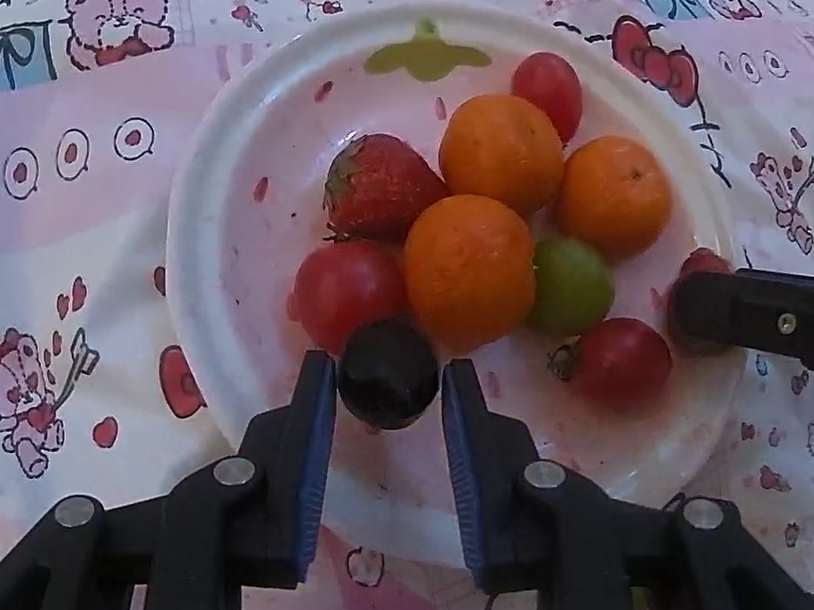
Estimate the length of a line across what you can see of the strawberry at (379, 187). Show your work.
Actual size ≈ 3.6 cm
Edges: (334, 236), (415, 150)
Size in pixels = √((415 − 334)² + (236 − 150)²) = 118 px
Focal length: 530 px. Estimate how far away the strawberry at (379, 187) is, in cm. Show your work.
Depth = focal length × actual size / size in pixels = 530 × 3.6 / 118 = 16.2 cm
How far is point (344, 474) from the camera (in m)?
0.129
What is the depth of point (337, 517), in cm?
11.7
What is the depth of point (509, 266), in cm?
14.5
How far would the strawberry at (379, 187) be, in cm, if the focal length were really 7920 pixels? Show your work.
Depth = focal length × actual size / size in pixels = 7920 × 3.6 / 118 = 241.6 cm
